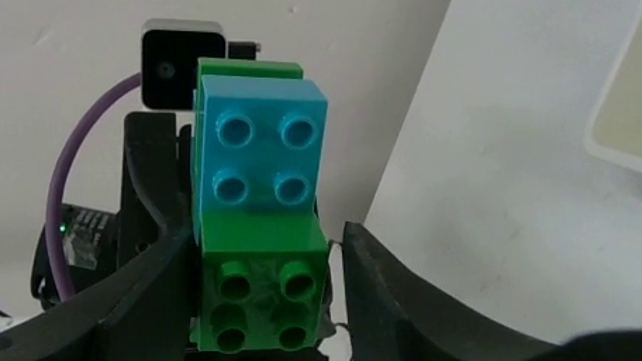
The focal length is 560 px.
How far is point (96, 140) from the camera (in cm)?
68.4
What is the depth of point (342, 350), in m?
0.645
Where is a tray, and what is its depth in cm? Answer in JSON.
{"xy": [641, 68], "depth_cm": 27.7}
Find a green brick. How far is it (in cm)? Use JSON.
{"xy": [262, 308], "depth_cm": 13.6}
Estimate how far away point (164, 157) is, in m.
0.229
